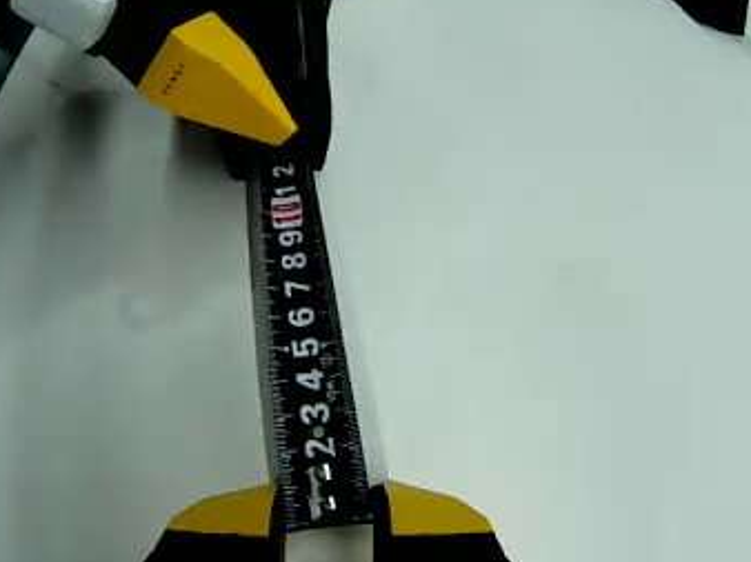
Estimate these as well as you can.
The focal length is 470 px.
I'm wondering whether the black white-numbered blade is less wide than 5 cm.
yes
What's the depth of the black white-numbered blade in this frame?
That's 11.5 cm.
